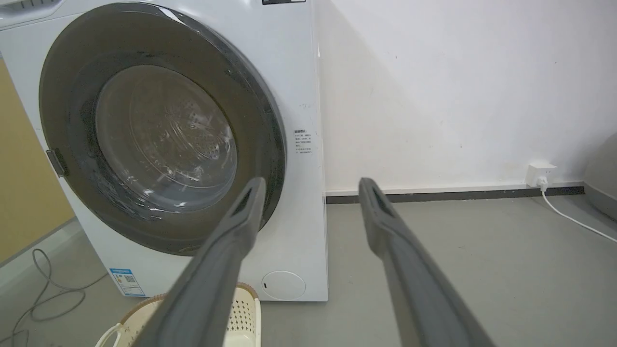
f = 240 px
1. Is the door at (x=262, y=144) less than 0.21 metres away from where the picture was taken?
Nope.
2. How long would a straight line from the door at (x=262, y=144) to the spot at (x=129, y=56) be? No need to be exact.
About 0.27 metres.
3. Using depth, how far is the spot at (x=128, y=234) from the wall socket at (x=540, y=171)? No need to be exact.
About 1.40 metres.
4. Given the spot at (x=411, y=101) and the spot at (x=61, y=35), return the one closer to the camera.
The spot at (x=61, y=35).
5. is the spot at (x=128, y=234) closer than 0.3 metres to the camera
Nope.
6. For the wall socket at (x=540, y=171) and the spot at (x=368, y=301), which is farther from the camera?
The wall socket at (x=540, y=171).
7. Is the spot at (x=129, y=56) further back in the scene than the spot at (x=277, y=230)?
Nope.
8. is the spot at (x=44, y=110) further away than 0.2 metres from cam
Yep.
